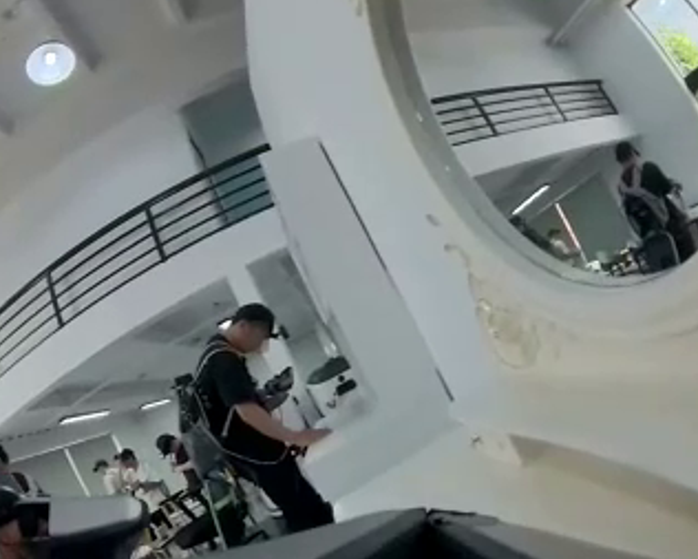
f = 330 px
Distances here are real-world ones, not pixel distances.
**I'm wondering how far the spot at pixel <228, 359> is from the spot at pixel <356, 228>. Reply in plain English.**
Roughly 0.789 metres in a straight line.

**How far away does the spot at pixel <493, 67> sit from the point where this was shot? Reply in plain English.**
Looks like 0.360 metres.

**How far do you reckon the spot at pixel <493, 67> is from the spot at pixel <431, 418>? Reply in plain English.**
Estimated: 1.123 metres.

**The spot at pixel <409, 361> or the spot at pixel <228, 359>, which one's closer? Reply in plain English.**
Looks like the spot at pixel <409, 361>.

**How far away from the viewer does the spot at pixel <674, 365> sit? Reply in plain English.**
The depth is 0.209 metres.

